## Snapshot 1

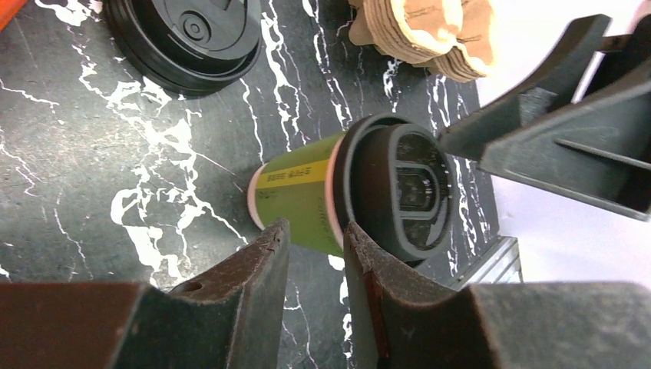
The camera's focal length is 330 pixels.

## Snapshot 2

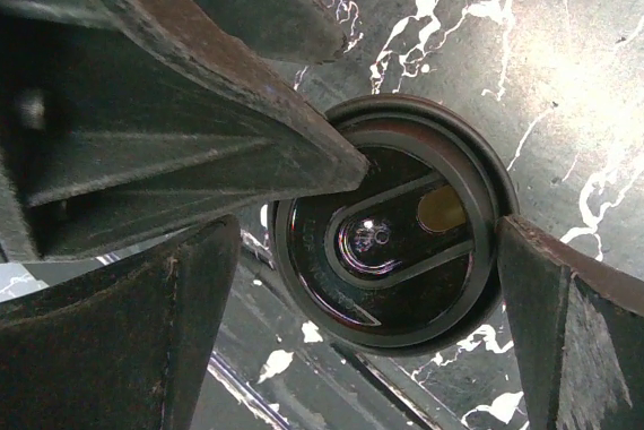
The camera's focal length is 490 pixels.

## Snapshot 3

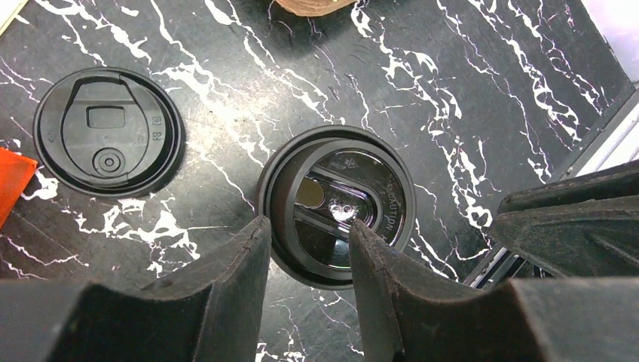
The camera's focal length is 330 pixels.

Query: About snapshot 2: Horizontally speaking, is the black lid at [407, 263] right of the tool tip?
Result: yes
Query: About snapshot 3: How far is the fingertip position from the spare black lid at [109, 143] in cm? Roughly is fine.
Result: 15 cm
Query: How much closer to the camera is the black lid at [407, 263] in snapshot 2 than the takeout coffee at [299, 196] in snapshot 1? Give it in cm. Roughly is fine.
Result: 3 cm
